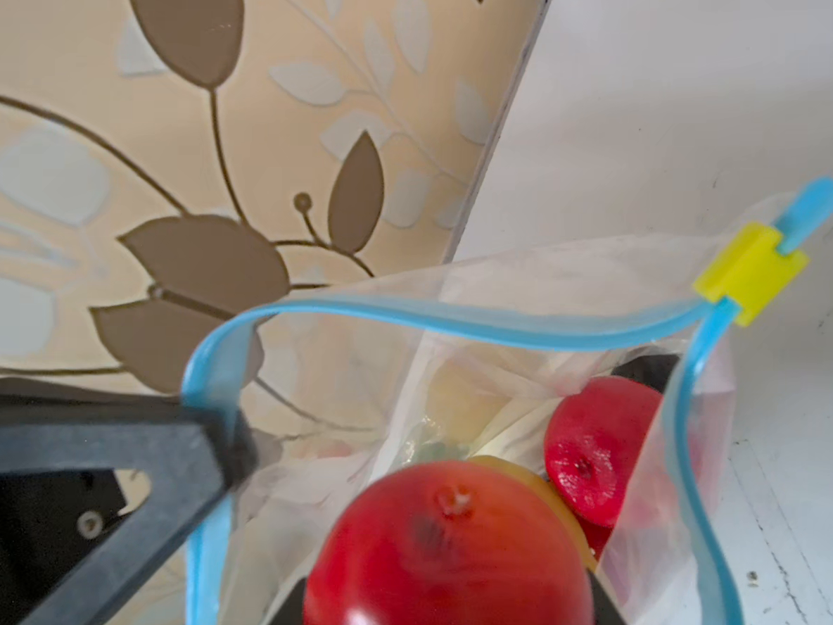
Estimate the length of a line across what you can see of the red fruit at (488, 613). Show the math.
Real span ≈ 4.4 cm
Endpoints: (304, 613), (592, 613)
Apparent span = 592 - 304 = 288 px
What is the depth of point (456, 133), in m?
0.529
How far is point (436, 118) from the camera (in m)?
0.511
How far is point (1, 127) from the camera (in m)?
0.312
